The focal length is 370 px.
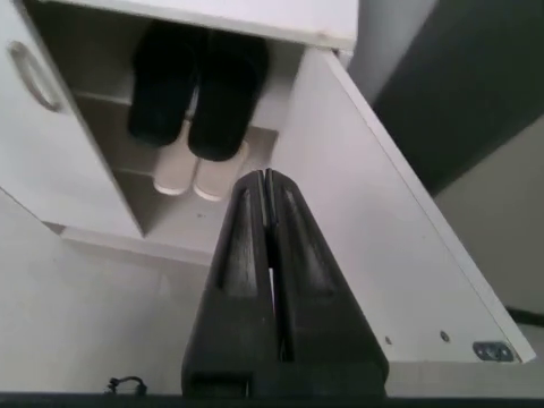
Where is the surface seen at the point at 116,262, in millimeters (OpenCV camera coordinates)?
(-454, 170, 1036)

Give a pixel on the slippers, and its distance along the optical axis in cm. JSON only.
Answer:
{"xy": [224, 104], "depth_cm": 53.4}

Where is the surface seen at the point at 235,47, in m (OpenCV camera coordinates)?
(-0.054, -0.226, 0.527)

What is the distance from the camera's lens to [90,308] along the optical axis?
99.1 cm

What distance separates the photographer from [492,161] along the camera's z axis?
40.5 centimetres

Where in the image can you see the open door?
(376, 227)

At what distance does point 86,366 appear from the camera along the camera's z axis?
941 mm

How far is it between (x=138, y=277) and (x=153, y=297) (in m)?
0.073

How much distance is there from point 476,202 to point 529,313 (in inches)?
28.44

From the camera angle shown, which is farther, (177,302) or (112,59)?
(177,302)

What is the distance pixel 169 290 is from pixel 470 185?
828 millimetres

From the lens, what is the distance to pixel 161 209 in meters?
0.972

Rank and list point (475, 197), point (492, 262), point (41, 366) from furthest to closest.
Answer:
point (41, 366) > point (492, 262) > point (475, 197)

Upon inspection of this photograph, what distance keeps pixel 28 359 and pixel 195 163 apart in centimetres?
72.7

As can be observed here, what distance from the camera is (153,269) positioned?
41.00 inches

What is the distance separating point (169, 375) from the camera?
95.6cm

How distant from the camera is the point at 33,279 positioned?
39.55 inches

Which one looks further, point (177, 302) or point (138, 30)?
point (177, 302)

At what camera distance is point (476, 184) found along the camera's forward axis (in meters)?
0.445
